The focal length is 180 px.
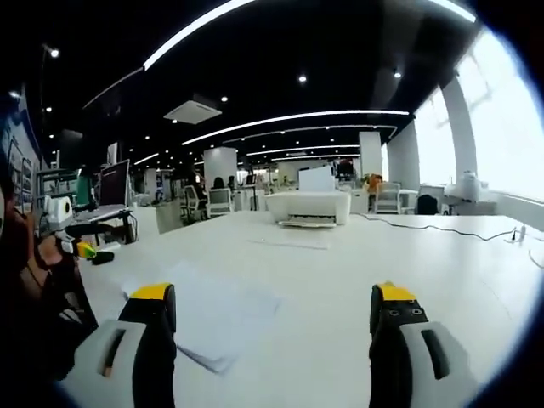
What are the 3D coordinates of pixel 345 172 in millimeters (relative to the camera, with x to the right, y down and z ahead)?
(2311, -1086, 5278)

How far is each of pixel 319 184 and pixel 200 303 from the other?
37.60 inches

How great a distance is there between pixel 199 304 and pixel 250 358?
0.158 metres

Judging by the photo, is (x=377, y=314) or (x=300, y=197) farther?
(x=300, y=197)

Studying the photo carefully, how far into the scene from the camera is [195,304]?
0.281 m

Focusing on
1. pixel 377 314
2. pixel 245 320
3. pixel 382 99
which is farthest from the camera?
pixel 382 99

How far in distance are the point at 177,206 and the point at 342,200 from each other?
5.327m

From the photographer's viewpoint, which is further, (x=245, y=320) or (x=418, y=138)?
(x=418, y=138)

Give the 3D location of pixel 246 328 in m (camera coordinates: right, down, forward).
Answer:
(-0.041, 0.189, 0.229)

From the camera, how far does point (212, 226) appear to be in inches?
35.32

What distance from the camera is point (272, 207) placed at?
92.0 centimetres

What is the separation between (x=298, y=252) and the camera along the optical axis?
0.529 m

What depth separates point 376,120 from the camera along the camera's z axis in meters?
4.137

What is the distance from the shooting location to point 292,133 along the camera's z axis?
5230 millimetres

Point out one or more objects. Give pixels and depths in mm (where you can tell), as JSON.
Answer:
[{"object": "white printer", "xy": [310, 204], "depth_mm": 858}, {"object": "cable", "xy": [450, 229]}]

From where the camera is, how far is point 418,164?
3.257 meters

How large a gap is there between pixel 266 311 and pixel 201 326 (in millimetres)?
114

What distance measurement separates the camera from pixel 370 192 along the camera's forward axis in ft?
9.424
